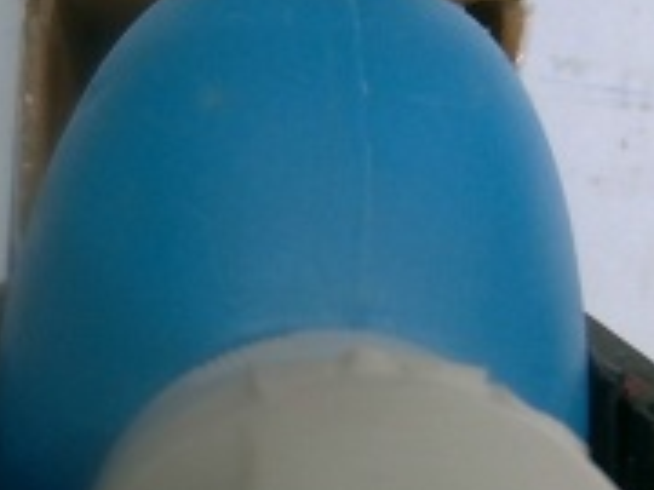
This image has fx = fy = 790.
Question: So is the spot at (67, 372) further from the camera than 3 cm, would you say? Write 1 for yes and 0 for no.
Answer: 1

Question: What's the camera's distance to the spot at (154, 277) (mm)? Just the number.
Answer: 69

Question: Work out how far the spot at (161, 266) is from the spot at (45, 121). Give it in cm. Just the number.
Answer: 10.3

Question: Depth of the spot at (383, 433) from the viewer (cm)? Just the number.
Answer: 5.7

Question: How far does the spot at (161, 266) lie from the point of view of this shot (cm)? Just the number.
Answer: 6.9

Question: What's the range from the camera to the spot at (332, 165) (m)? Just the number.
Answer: 0.074

